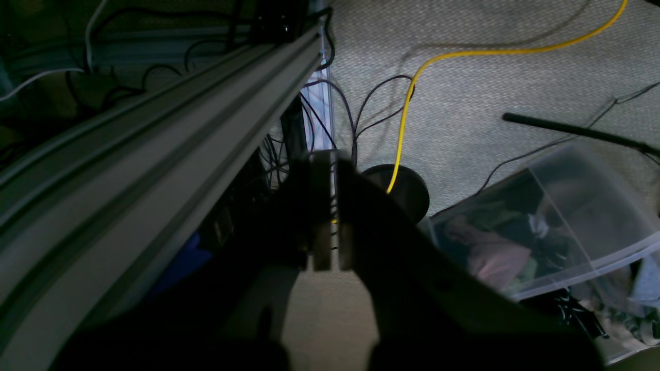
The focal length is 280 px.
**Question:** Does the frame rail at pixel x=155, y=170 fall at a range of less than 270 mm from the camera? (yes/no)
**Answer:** yes

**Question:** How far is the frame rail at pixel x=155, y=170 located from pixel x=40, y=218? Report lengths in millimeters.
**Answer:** 51 mm

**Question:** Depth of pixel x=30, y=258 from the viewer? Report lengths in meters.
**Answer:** 0.090 m

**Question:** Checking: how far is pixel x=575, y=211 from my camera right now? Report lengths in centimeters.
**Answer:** 53.0 cm

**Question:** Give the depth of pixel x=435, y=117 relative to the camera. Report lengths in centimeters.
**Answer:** 63.9 cm

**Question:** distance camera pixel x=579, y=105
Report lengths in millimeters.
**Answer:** 581 mm

